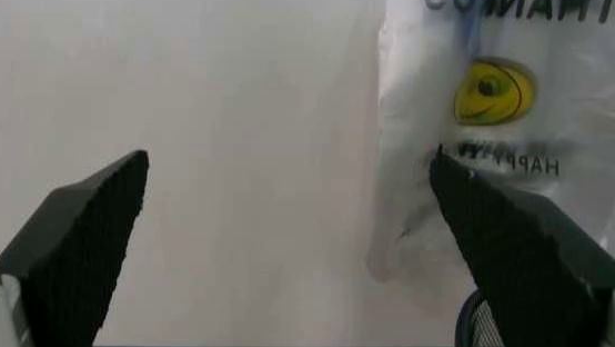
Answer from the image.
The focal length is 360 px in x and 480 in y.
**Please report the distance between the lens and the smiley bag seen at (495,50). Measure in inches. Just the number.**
16.5

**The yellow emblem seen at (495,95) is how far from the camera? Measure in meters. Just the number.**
0.428

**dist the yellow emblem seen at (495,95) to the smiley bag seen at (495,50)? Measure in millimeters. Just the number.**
39

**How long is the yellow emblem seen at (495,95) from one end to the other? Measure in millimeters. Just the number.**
92

